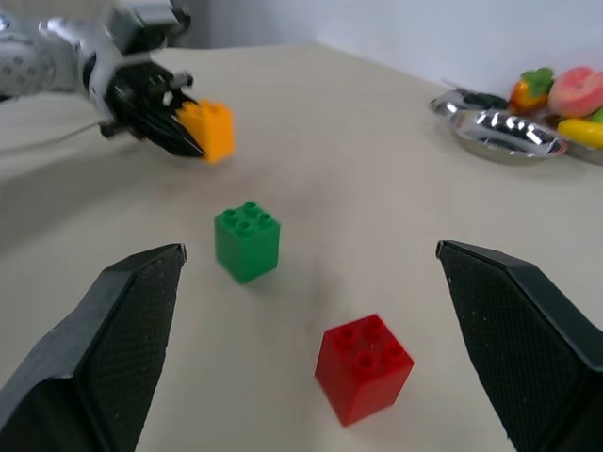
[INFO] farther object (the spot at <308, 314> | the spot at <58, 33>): the spot at <58, 33>
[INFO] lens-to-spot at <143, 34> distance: 11.3 inches
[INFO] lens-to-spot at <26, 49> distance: 11.4 inches
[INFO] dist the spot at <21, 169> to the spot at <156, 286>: 12.9 inches
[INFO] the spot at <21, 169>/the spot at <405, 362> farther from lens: the spot at <21, 169>
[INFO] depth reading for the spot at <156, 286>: 3.3 inches
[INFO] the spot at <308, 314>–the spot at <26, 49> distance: 11.7 inches
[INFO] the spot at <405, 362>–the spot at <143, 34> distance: 11.6 inches
